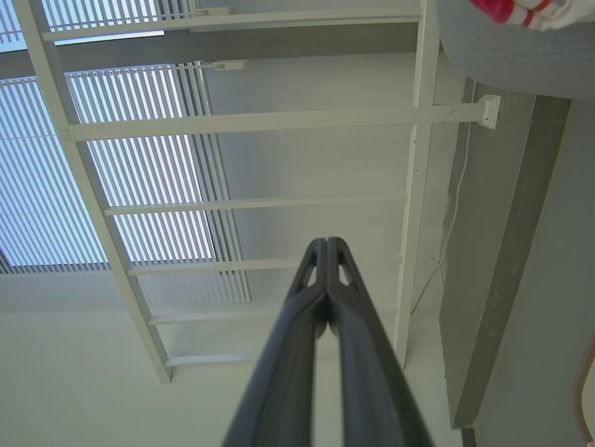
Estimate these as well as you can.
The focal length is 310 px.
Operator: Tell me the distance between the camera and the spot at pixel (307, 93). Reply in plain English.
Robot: Its depth is about 34.9 inches.
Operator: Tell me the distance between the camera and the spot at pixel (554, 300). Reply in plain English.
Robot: Its depth is about 23.1 inches.
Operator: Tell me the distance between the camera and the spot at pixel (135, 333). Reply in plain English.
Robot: Its depth is about 45.8 inches.
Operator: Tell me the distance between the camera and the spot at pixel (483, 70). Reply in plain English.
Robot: Its depth is about 11.8 inches.
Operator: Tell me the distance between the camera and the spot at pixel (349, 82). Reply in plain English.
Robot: Its depth is about 34.2 inches.
